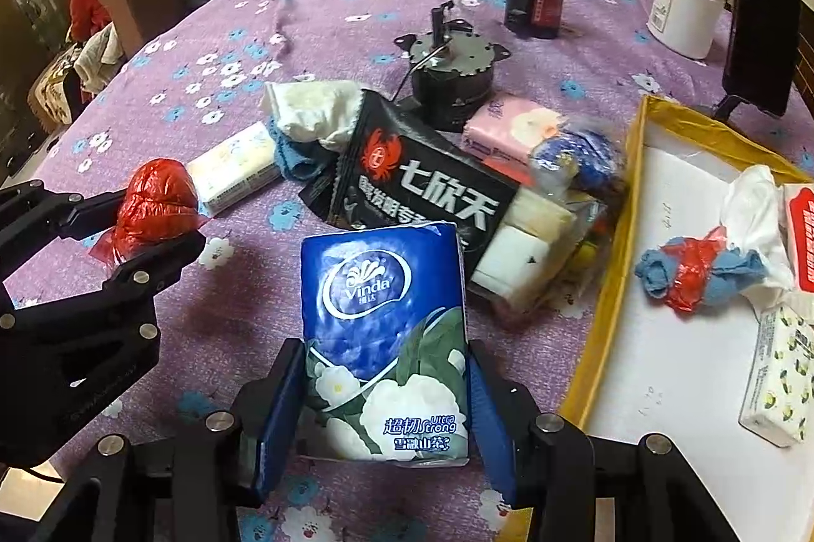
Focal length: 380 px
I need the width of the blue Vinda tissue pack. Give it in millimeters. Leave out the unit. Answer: 47
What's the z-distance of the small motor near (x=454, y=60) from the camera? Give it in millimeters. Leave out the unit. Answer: 220
